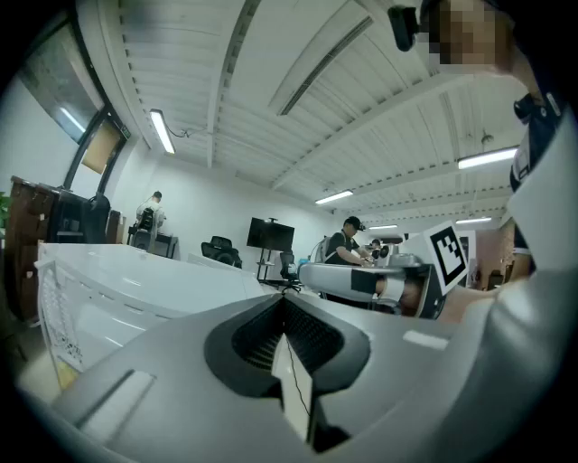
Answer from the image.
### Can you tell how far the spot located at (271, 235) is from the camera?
~3.33 metres.

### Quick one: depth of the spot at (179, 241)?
~2.62 metres.

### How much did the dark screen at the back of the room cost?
The photo can't show its price.

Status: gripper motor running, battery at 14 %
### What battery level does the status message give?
14 %

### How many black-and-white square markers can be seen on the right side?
One

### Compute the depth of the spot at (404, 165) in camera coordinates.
~1.93 metres.

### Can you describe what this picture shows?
A wide-angle view from a gripper shows a white-walled room with white surfaces in front, several people, a dark screen and long ceiling lights.

